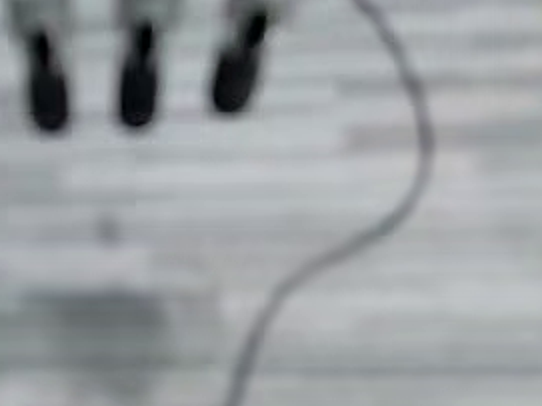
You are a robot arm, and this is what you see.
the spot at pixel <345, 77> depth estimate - 31.8 inches
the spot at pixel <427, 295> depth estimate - 28.2 inches
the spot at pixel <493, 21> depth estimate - 34.2 inches
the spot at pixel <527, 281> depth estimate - 29.2 inches
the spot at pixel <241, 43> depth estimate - 6.3 inches
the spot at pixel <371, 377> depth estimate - 26.3 inches
